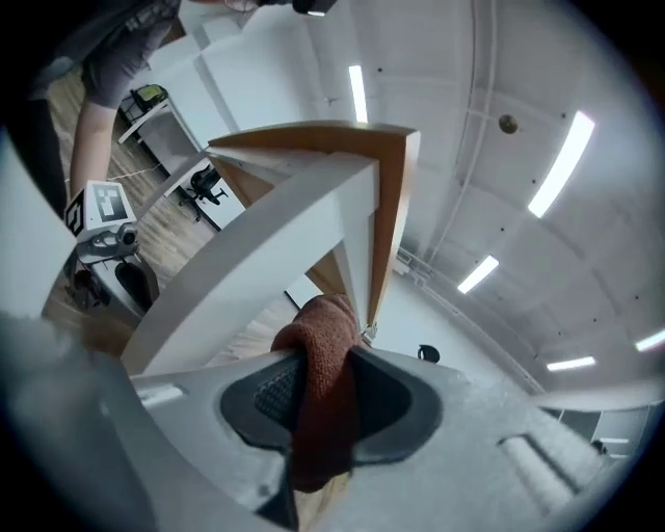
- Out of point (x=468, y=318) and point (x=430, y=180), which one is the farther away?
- point (x=468, y=318)
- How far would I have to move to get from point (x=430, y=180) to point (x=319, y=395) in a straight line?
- 3.31 meters
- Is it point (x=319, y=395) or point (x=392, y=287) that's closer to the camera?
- point (x=319, y=395)
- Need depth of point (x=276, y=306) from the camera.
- 2.77 meters
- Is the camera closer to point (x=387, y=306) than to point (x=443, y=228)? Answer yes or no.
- no
